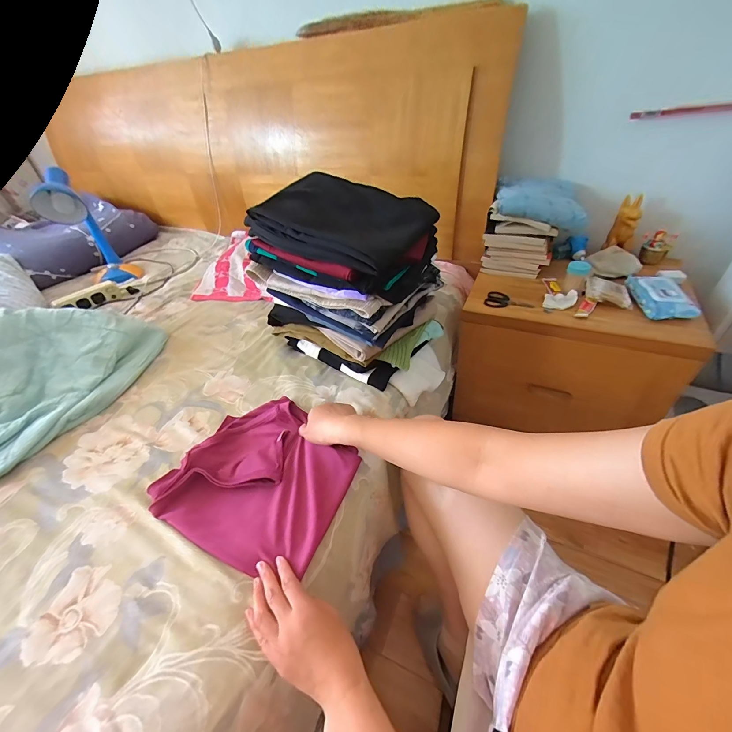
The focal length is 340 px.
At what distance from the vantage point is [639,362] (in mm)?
724

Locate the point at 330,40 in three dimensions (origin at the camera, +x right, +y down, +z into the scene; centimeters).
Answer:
(-8.9, -82.6, 86.0)

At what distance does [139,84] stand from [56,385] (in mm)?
1136

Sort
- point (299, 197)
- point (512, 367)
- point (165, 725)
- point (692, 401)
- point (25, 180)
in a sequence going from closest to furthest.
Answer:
1. point (165, 725)
2. point (299, 197)
3. point (512, 367)
4. point (692, 401)
5. point (25, 180)

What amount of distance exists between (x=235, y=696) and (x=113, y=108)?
71.44 inches

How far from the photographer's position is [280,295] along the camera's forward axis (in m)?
0.700

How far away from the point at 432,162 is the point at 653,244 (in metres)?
0.600

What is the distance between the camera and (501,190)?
87.5cm

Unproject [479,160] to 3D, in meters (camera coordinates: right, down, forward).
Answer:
(0.288, -0.524, 0.864)

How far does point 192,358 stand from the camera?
2.710ft

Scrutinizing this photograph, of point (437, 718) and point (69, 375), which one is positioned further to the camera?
point (69, 375)

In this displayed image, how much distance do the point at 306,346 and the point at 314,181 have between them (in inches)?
13.35

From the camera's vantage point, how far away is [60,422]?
660 millimetres

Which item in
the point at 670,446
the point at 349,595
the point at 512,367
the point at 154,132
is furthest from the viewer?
the point at 154,132

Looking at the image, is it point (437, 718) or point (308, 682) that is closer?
point (308, 682)

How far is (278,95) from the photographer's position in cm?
98.4

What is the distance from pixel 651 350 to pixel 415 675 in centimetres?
82.3

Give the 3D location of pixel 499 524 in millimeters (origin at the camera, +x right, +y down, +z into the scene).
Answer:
(203, 242, 516)

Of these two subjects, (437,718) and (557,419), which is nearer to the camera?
(437,718)

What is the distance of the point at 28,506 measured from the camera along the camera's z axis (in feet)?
1.833

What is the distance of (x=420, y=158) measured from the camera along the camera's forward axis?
2.910ft

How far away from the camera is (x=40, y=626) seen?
426mm

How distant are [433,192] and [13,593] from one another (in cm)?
113.5
